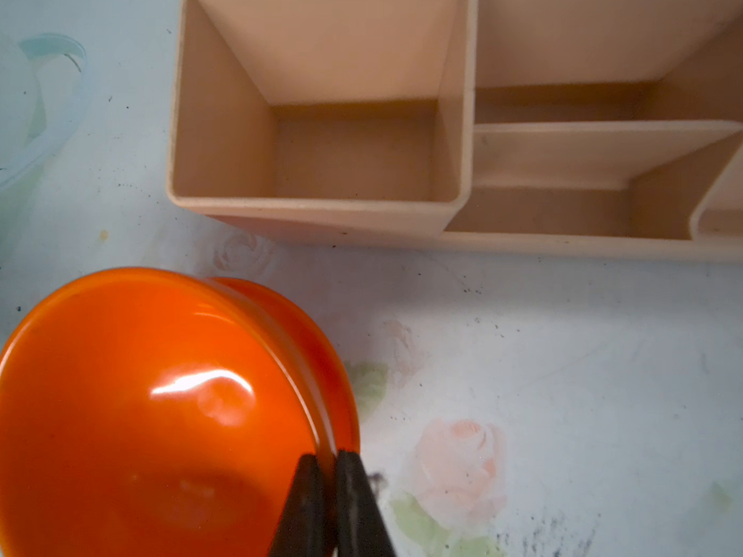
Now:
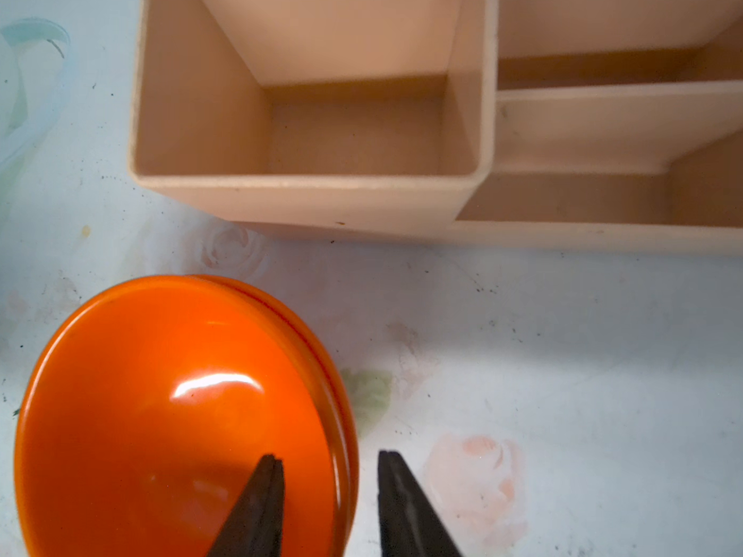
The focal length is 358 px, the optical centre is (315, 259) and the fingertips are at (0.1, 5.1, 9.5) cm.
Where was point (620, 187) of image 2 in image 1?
[588, 201]
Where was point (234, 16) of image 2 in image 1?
[251, 51]
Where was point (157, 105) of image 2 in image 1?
[190, 135]
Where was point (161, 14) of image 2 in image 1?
[193, 56]
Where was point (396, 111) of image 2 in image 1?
[392, 129]
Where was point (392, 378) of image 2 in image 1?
[388, 369]
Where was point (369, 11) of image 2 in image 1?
[369, 48]
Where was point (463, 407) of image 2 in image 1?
[451, 395]
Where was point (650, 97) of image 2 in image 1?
[606, 132]
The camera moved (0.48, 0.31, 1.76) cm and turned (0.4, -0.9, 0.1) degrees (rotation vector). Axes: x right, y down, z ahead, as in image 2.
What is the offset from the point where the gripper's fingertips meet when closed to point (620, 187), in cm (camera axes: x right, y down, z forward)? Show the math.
Match in image 1: (588, 201)
Lens distortion: small
Without the rotation = (588, 201) rotated by (-0.4, 0.9, -0.1) degrees = (597, 202)
Parallax in x = 597 − 620 = -23 px
Pixels from centre = 597 − 315 = 282 px
Depth = (focal length × move right − pixels from centre × move ahead) / parallax = (358 × 0.48 − 282 × 1.76) / (-23) = (171.84 − 496.32) / (-23) = -324.48 / (-23) = 14.1 cm
Right of the camera ≈ 12.0 cm
Down from the camera ≈ -2.6 cm
From the fingertips = (right, down, depth) − fingertips = (12.0, -2.6, 14.1) − (0.1, 5.1, 9.5) = (11.9, -7.7, 4.6) cm
Would the fingertips close on that exact spot? no
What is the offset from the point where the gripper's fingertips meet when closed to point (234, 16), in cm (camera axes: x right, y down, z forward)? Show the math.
Match in image 1: (251, 51)
Lens distortion: small
Without the rotation = (251, 51) rotated by (-0.4, 0.9, -0.1) degrees = (257, 55)
Parallax in y = 55 − 16 = 39 px
Pixels from centre = 55 − 259 = -204 px
Depth = (focal length × move down − pixels from centre × move ahead) / parallax = (358 × 0.31 − (-204) × 1.76) / 39 = (110.98 − (-359.04)) / 39 = 470.02 / 39 = 12.1 cm
Right of the camera ≈ -2.8 cm
Down from the camera ≈ -7.7 cm
From the fingertips = (right, down, depth) − fingertips = (-2.8, -7.7, 12.1) − (0.1, 5.1, 9.5) = (-2.9, -12.8, 2.6) cm
Would the fingertips close on that exact spot? no
